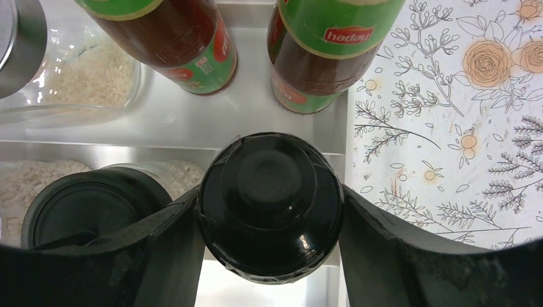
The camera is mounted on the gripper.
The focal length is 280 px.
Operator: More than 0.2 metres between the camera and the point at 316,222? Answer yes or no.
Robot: no
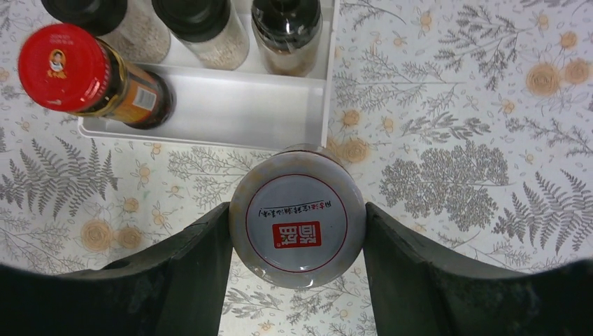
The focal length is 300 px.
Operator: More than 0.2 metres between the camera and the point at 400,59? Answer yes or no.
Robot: yes
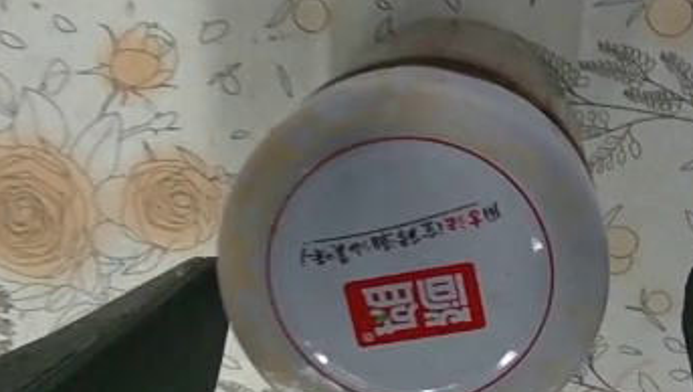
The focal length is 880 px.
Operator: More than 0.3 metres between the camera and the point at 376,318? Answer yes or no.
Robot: no
